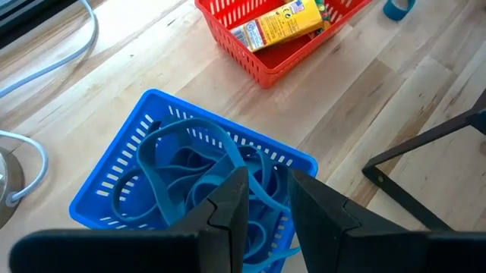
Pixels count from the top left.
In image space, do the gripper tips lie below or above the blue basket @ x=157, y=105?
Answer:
Below
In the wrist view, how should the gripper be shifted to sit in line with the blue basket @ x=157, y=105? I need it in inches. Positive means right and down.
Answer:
[-3.3, -0.4]
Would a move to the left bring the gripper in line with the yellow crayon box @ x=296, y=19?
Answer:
No
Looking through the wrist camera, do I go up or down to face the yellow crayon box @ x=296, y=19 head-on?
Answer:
up
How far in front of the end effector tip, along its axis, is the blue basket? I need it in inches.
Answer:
4.3
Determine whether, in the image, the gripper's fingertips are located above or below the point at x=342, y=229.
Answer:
Above
